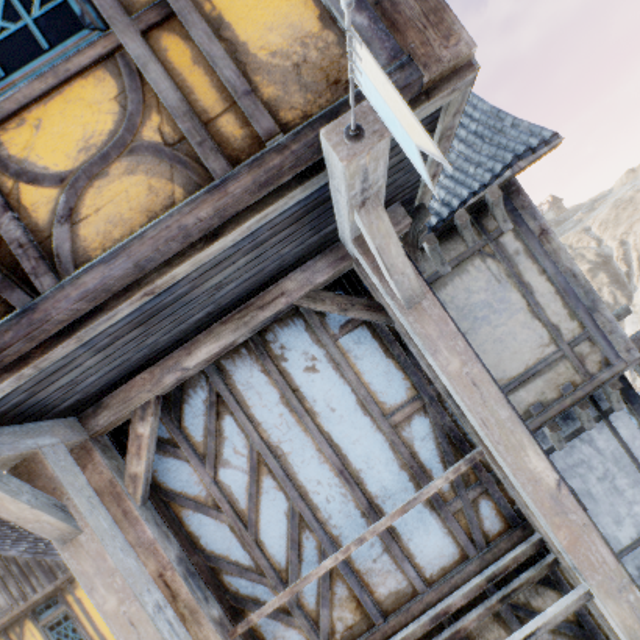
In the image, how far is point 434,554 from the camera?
13.4 ft

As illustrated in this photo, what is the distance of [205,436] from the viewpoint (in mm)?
4392

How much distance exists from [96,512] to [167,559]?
75 centimetres

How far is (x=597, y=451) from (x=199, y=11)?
7.05 m

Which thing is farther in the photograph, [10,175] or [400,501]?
[400,501]

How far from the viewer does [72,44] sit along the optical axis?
9.09 feet

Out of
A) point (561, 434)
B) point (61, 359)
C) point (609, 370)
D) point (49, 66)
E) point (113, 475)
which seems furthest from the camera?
point (561, 434)

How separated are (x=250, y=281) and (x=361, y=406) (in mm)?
1439

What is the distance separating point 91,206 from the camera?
2.67 m

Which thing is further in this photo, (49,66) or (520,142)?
(520,142)

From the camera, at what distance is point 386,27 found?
2.63 meters

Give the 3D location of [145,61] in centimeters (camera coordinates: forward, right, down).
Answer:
(268, -84, -127)

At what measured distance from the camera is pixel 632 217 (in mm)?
55688

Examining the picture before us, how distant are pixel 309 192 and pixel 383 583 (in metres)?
3.26

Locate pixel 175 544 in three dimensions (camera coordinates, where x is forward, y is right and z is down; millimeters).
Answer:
(4142, -1155, 1838)

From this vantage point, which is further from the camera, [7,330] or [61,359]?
[61,359]

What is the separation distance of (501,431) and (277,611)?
2498 mm

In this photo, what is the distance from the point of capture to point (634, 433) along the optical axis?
6.67 m

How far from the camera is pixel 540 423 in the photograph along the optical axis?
6.31 metres

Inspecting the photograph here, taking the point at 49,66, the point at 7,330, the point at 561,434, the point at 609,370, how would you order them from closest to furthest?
the point at 7,330
the point at 49,66
the point at 609,370
the point at 561,434

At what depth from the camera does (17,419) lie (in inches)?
136

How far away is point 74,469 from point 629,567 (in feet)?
23.9

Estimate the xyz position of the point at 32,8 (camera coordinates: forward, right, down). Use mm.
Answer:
(2811, -1424, -1556)
